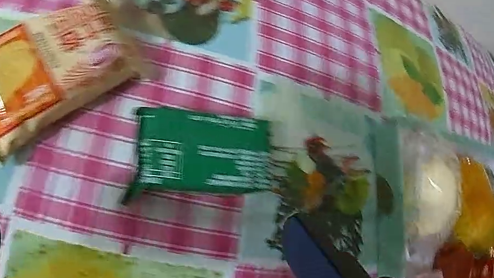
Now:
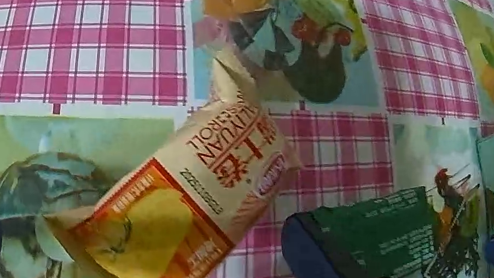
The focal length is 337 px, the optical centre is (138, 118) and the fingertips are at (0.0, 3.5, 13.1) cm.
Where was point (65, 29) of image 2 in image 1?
out of view
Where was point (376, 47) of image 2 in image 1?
[261, 20]
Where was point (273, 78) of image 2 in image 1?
[148, 17]
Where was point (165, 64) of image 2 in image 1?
out of view
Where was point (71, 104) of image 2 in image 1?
out of view
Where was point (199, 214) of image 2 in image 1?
[40, 65]
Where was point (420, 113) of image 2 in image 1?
[298, 81]
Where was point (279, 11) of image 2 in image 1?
out of view
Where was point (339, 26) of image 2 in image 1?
out of view
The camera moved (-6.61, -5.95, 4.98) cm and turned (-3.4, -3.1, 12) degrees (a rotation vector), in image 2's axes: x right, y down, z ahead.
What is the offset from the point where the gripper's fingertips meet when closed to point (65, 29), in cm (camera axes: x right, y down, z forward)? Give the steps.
Same point in image 1: out of view, so can't triangulate
Depth ~ 16.7 cm
Right of the camera ~ -3.7 cm
Down from the camera ~ -4.6 cm
Offset = (right, down, depth) - fingertips = (-3.7, -4.6, 16.7) - (0.0, 3.5, 13.1) = (-3.7, -8.1, 3.6) cm
Between the fingers? no
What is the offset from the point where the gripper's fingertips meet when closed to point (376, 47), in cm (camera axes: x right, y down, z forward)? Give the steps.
Same point in image 1: (261, 20)
Lens distortion: too large to triangulate
Depth ~ 17.0 cm
Right of the camera ~ 15.0 cm
Down from the camera ~ -4.4 cm
Offset = (right, down, depth) - fingertips = (15.0, -4.4, 17.0) - (0.0, 3.5, 13.1) = (15.0, -7.9, 3.9) cm
Between the fingers? no
